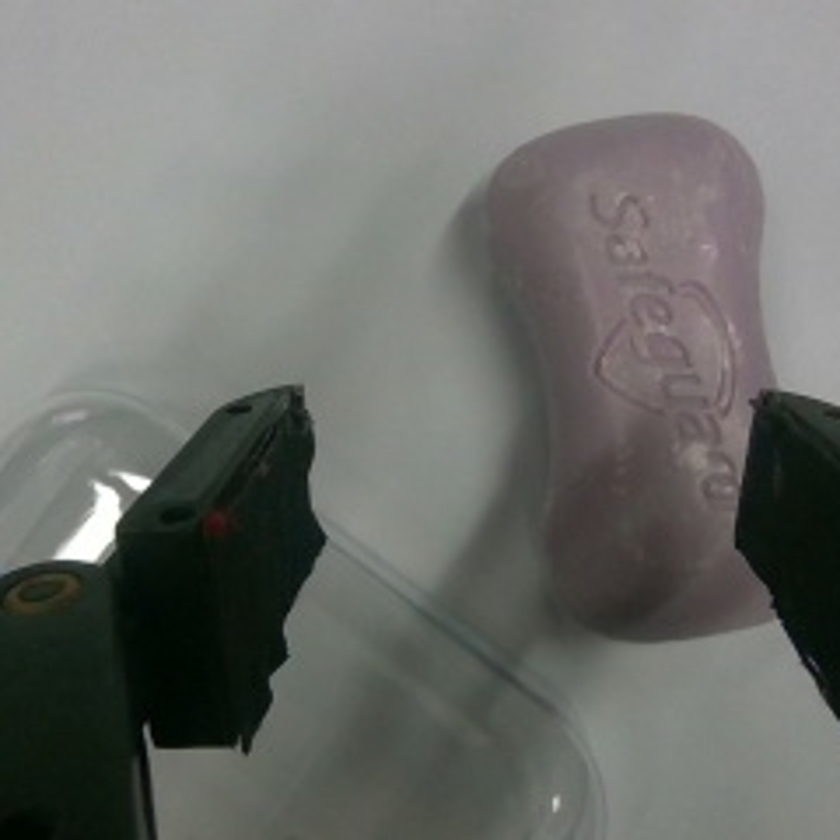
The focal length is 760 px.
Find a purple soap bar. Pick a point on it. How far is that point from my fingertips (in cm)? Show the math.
Where the fingertips would meet: pixel (523, 470), depth ≈ 11.4 cm
Purple soap bar: pixel (624, 197), depth ≈ 12.9 cm
Forward = object depth - fingertip depth = 12.9 - 11.4 = 1.5 cm
Right of the fingertips ≈ 1.9 cm
Down from the fingertips ≈ -4.5 cm
Total distance = sqrt(forward^2 + right^2 + down^2) = sqrt(1.5^2 + 1.9^2 + (-4.5)^2) = 5.1 cm
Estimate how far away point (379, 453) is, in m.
0.16
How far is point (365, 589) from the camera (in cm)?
15.4
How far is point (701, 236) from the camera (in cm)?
12.8
